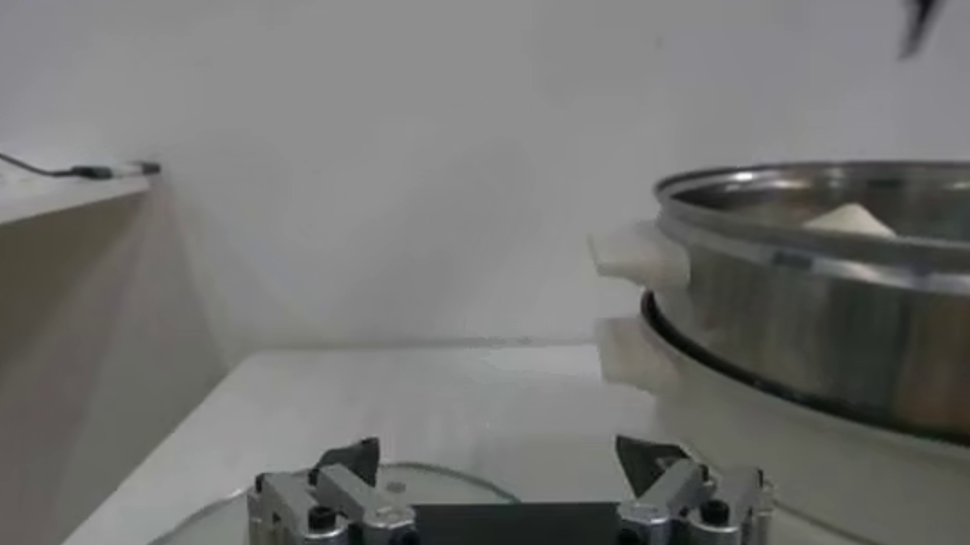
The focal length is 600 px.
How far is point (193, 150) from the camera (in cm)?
67.5
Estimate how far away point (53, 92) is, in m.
0.666
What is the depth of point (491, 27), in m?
0.612
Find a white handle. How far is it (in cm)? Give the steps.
Position in the image: (637, 255)
Edges: (595, 265), (686, 251)
Size in pixels = sqrt((686 - 595)^2 + (265 - 251)^2) = 92 px
Physical size ≈ 4.5 cm
Distance = focal length * physical size / size in pixels = 600 * 4.5 / 92 = 29.3 cm
